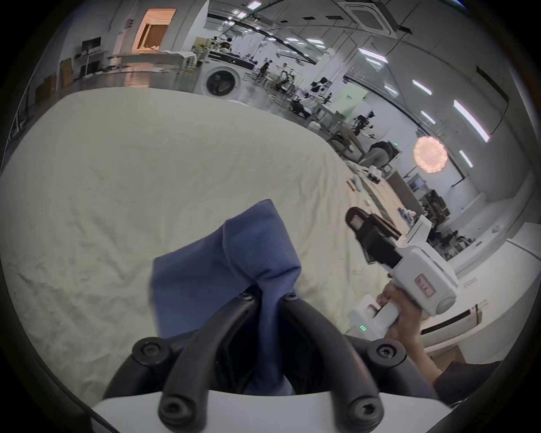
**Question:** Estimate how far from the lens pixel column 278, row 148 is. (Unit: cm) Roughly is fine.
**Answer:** Pixel column 278, row 148 sits about 62 centimetres away.

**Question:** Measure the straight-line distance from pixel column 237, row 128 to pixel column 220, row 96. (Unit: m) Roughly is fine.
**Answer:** 1.60 metres

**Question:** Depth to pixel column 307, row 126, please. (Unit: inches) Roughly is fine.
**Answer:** About 156 inches.

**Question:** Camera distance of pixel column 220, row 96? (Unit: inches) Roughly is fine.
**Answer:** Maybe 62 inches.

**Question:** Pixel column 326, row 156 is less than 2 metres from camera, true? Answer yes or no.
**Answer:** yes

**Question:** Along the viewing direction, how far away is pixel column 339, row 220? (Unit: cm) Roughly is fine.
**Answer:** Somewhere near 54 centimetres.

